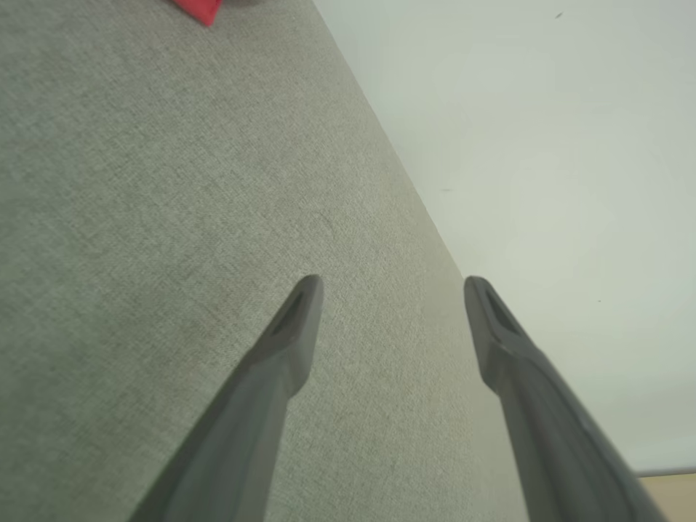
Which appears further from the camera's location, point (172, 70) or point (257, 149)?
point (257, 149)

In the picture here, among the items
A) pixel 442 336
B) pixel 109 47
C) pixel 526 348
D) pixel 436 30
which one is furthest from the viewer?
pixel 436 30

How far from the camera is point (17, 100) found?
0.121m

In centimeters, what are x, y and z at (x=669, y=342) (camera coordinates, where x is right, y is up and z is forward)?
(75.6, -19.2, 73.8)

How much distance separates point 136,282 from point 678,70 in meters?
0.701

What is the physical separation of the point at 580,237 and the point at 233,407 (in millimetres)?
747

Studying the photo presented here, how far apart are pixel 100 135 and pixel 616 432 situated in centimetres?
134.1

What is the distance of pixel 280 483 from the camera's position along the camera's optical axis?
15.7 cm

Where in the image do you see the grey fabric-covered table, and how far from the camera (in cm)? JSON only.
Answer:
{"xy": [97, 218], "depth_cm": 13.2}

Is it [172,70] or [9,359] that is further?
[172,70]

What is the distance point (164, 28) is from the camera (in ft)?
0.572

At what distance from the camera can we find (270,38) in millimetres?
248

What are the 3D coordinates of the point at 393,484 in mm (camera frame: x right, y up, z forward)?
(30, -149, 224)

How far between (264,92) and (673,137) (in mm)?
639

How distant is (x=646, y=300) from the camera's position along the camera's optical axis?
68.9 centimetres

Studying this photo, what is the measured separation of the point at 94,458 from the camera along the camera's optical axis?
0.115 meters

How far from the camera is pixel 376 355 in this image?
239mm

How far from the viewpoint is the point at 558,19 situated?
462mm
